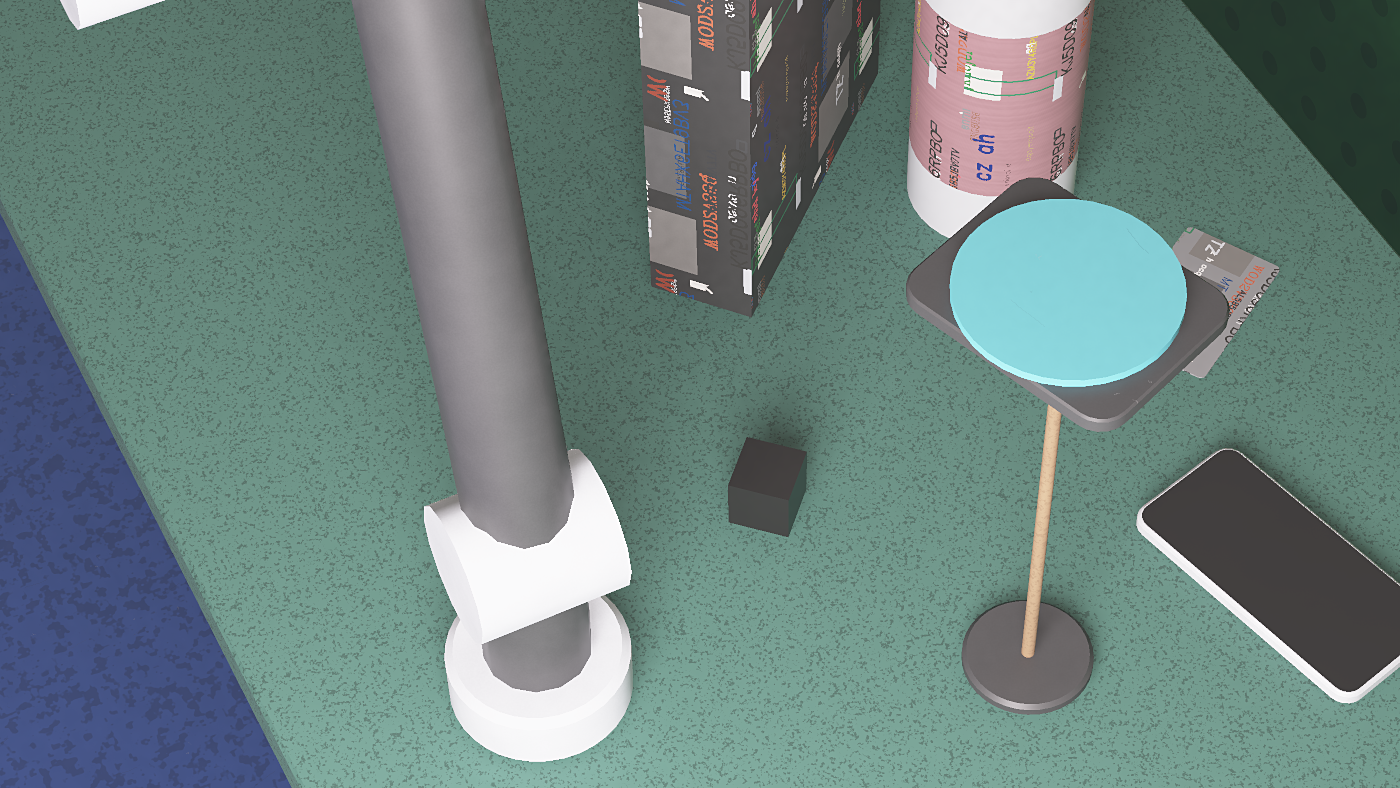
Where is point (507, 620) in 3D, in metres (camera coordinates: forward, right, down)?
(1.428, -0.084, 0.098)

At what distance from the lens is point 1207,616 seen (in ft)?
5.122

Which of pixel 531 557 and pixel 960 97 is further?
pixel 960 97

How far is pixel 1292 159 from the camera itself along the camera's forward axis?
1.738 meters

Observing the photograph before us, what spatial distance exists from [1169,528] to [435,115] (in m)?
0.487

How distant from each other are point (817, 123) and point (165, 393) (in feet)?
1.177

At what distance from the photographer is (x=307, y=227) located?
1721 millimetres

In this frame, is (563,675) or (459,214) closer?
(459,214)

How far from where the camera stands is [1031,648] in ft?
5.031

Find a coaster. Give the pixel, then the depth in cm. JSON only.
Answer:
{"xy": [1068, 292], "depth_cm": 132.9}

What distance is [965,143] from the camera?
5.402 ft

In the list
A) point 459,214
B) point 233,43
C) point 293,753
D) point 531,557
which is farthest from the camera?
point 233,43

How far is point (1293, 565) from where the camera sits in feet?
5.145

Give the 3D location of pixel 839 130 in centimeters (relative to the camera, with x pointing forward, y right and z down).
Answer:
(173.5, 7.4, -13.9)

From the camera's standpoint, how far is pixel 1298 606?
5.098ft

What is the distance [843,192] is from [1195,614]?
1.027ft

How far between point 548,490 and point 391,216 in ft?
1.178

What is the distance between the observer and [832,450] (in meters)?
1.625
